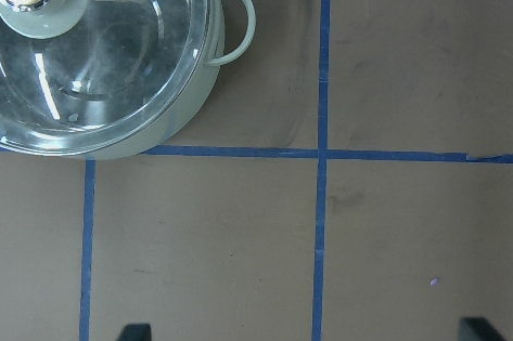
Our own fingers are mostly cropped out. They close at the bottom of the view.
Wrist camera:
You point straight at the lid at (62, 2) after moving 15.3 cm left and 14.1 cm up.
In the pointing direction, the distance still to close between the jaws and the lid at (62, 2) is 20.4 cm.
